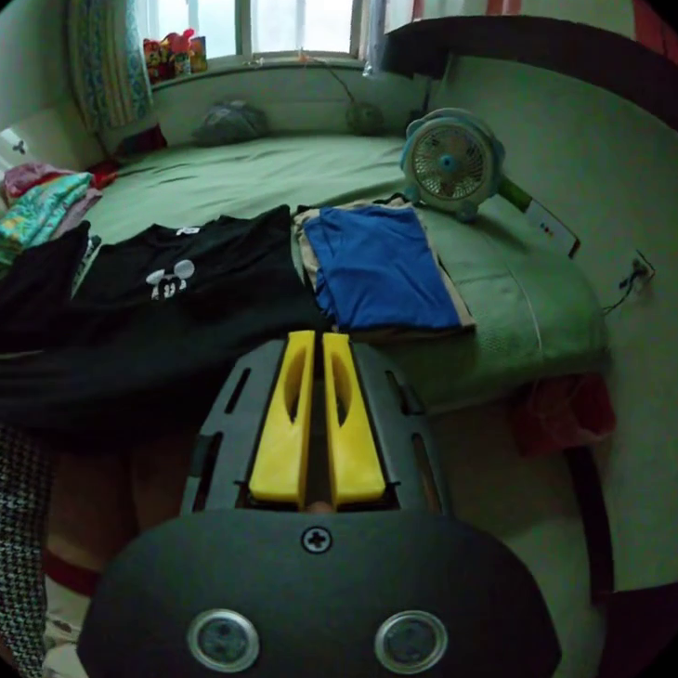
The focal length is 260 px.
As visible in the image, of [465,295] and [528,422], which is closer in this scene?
[465,295]

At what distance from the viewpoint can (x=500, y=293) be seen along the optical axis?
0.574 m

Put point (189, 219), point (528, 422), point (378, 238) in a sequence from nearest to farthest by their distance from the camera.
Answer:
point (378, 238) < point (189, 219) < point (528, 422)

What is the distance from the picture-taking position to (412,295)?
482 mm

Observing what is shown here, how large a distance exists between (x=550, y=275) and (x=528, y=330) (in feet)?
0.932

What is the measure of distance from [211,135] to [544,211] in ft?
6.249

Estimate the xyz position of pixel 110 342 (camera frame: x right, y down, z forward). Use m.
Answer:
(-0.494, 0.005, 0.434)

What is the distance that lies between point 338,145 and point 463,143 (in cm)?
89.2

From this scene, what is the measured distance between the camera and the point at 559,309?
56.1 centimetres

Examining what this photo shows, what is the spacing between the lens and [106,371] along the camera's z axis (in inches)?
15.44

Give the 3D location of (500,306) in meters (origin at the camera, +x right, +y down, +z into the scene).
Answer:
(0.382, -0.079, 0.550)

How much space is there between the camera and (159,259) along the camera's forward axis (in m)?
0.572

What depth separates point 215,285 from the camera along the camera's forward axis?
51.9cm

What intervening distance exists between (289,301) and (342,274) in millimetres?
121

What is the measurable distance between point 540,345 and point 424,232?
1.274 ft

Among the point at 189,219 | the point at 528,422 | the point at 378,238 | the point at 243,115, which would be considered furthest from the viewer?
the point at 243,115

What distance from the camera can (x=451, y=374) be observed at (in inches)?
18.98

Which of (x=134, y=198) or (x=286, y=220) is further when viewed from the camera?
(x=134, y=198)

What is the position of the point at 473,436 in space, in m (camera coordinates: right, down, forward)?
(0.559, 0.400, 0.957)

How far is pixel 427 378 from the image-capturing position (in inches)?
18.68

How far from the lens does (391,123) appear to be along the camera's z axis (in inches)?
59.72

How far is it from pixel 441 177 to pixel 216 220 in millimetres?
717
